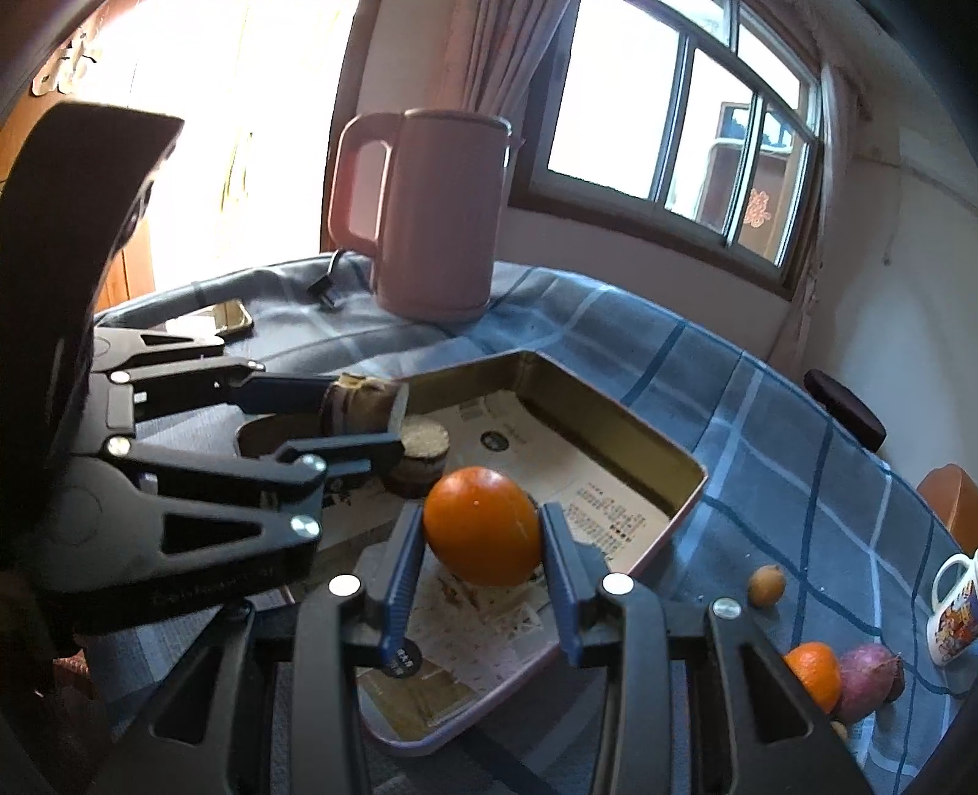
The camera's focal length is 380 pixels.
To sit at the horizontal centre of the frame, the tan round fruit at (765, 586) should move left.
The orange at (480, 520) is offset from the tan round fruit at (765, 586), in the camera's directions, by 16.2 centimeters left, 6.7 centimeters up and 4.6 centimeters back.
